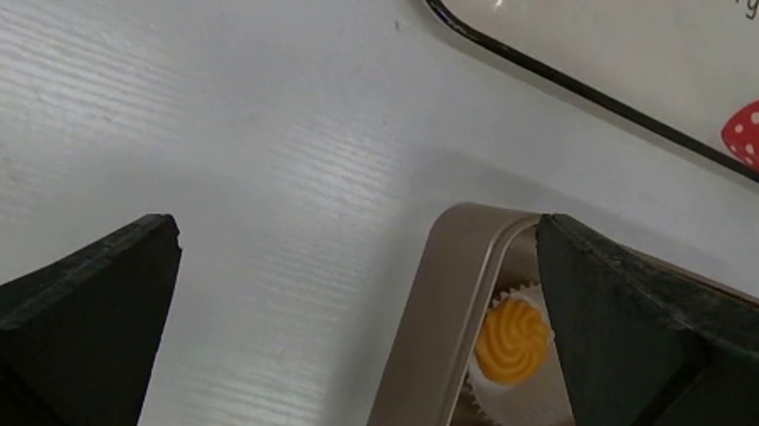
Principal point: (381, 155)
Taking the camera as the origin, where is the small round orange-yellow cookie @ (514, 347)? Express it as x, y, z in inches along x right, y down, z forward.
(2.5, 3.6, 12.5)
